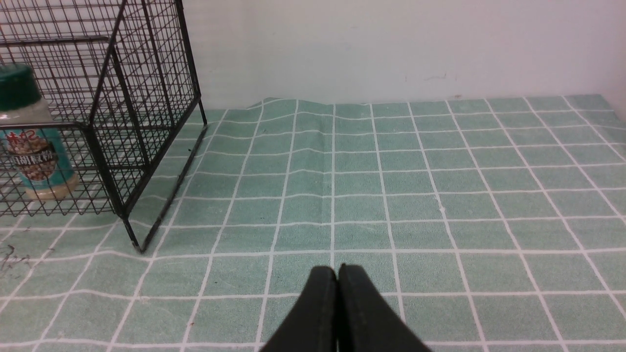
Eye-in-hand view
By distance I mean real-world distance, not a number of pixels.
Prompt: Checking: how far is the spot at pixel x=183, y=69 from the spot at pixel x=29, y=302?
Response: My estimate is 28.9 centimeters.

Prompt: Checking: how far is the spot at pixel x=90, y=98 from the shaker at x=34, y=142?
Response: My estimate is 25.5 centimeters.

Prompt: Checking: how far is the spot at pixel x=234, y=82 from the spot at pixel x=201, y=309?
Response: My estimate is 34.2 centimeters.

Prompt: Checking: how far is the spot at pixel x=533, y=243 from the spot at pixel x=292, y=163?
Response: My estimate is 24.2 centimeters.

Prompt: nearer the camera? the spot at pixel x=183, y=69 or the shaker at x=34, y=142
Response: The shaker at x=34, y=142, I think.

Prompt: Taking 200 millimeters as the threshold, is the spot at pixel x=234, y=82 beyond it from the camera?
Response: yes

